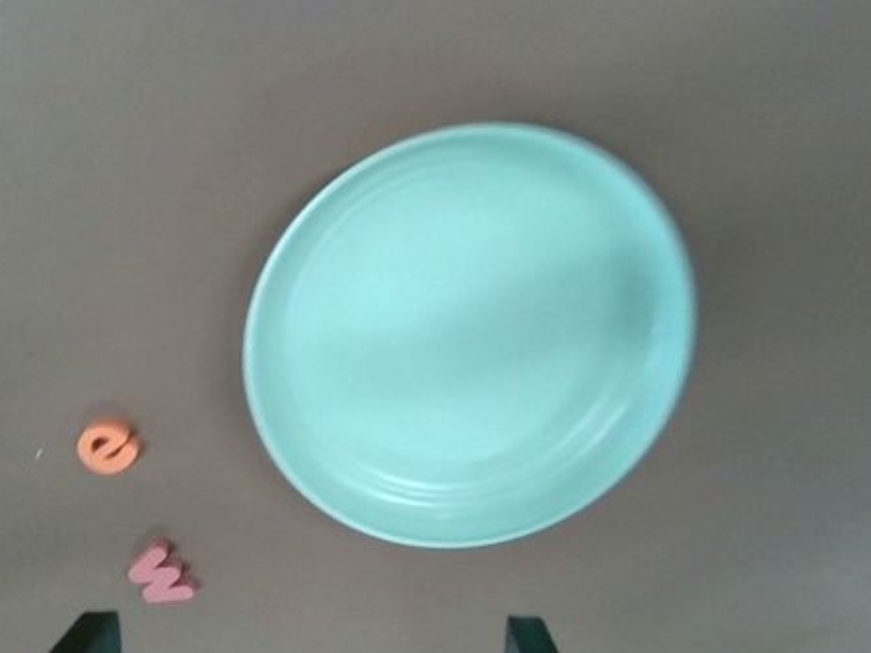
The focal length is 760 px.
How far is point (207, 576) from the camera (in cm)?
39.5
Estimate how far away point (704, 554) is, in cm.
42.0
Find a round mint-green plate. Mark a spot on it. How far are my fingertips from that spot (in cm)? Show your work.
Where the fingertips would meet: pixel (318, 642), depth ~ 16.4 cm
Round mint-green plate: pixel (473, 311), depth ~ 34.4 cm
Ahead = object depth - fingertip depth = 34.4 - 16.4 = 18.0 cm
Right of the fingertips ~ 5.9 cm
Down from the fingertips ~ -8.6 cm
Total distance = sqrt(ahead**2 + right**2 + down**2) = sqrt(18.0**2 + 5.9**2 + (-8.6)**2) = 20.8 cm
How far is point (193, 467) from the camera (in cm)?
36.8
